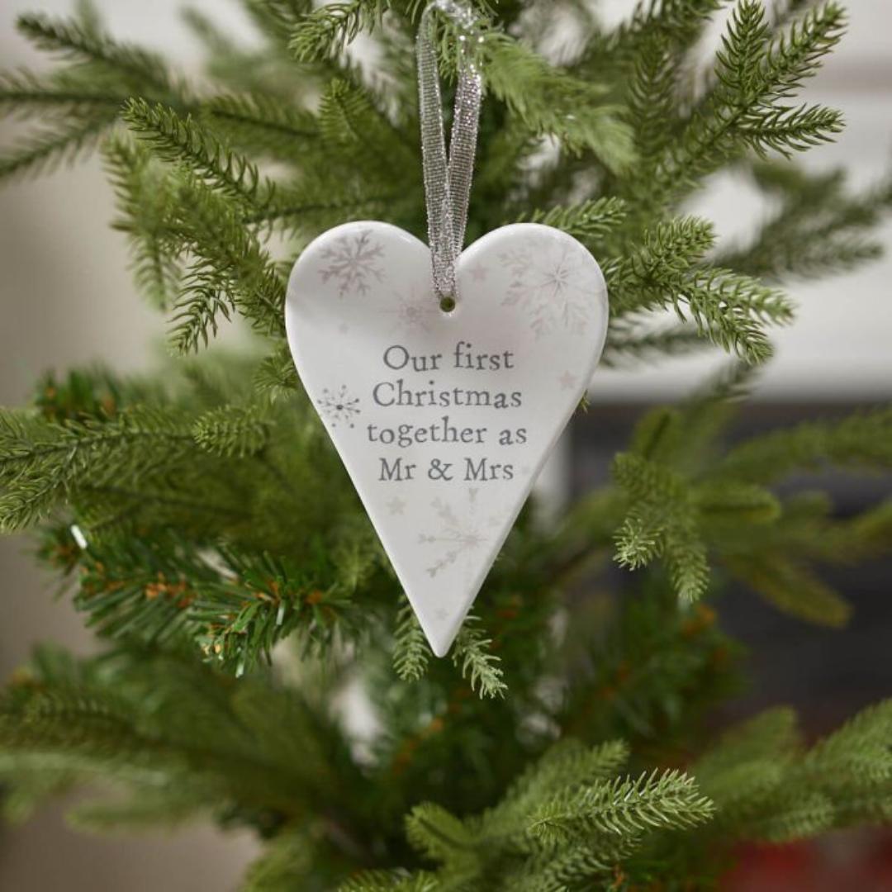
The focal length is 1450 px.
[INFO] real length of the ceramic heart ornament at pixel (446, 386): 0.095 m
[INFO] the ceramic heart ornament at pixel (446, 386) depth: 0.334 m
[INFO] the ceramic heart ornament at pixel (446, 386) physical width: 0.064 m
